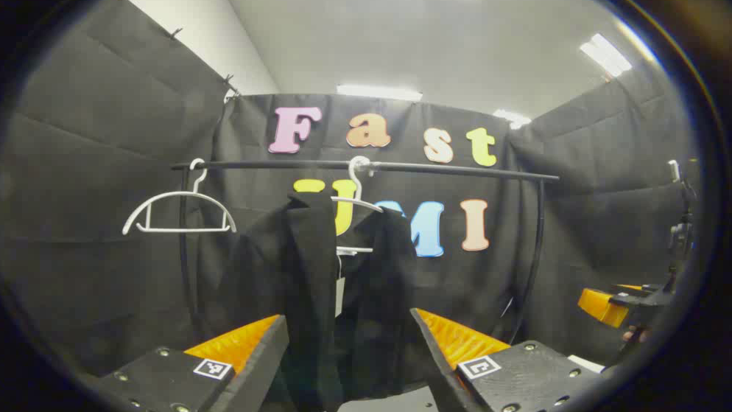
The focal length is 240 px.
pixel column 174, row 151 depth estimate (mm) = 933
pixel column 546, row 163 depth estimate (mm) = 965
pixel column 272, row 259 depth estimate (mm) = 334
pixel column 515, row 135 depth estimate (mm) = 1028
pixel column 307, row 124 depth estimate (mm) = 1361
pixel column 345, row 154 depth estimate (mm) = 1343
